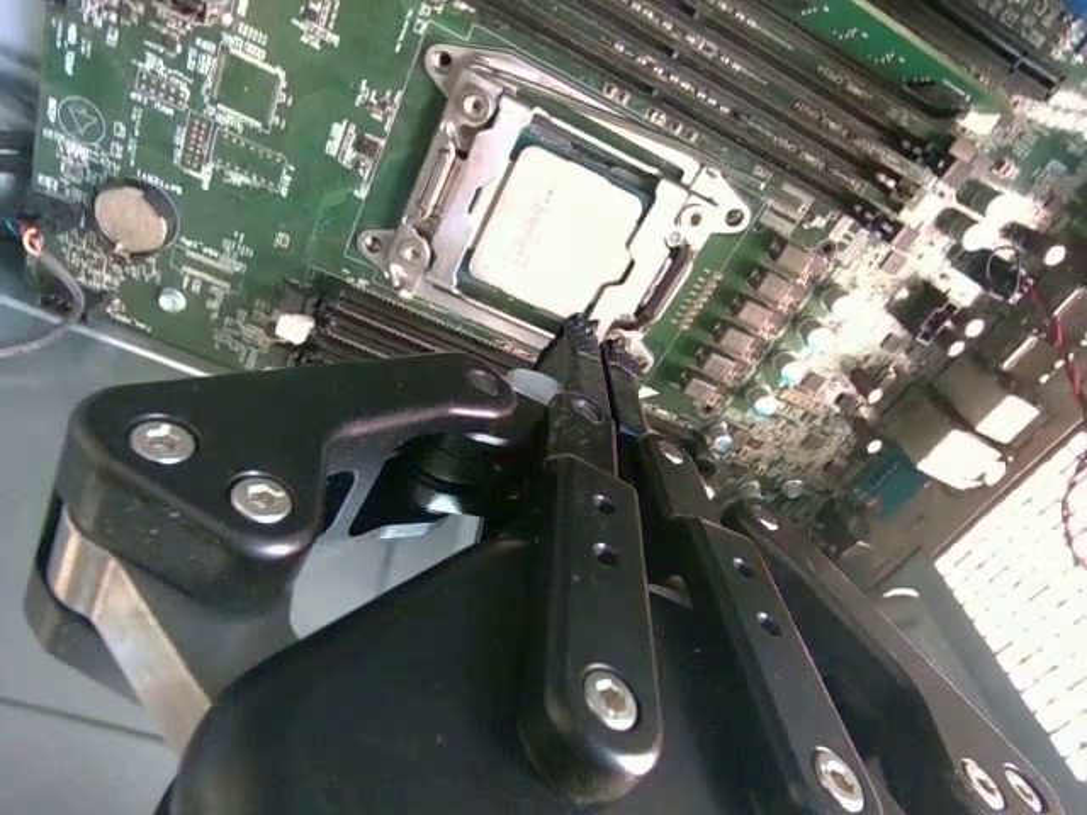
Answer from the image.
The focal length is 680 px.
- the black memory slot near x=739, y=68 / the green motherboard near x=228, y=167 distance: 145 mm
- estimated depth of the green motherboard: 192 mm
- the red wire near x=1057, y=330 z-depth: 203 mm
